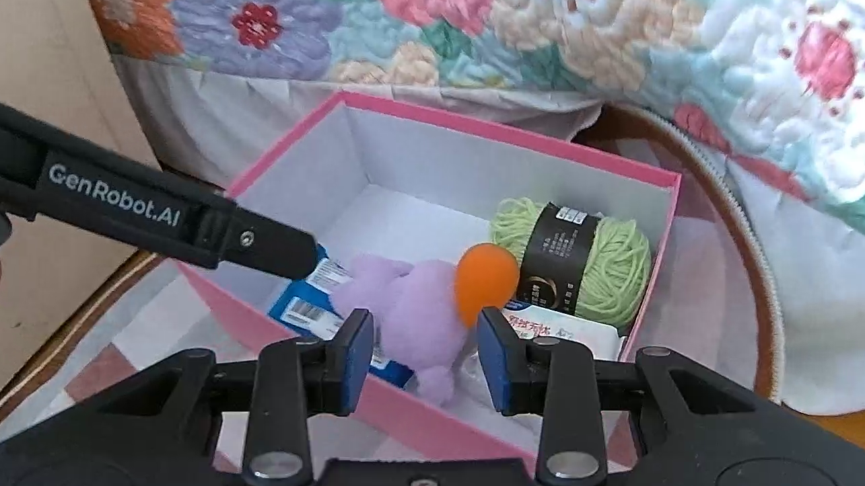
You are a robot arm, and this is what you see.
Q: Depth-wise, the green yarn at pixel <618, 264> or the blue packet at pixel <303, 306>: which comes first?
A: green yarn
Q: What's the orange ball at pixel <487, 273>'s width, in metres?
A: 0.045
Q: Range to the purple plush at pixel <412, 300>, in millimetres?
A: 325
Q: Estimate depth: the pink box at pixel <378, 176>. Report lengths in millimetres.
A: 473
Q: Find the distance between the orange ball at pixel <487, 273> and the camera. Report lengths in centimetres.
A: 30.3
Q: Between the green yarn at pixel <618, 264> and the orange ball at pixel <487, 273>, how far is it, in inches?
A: 3.3
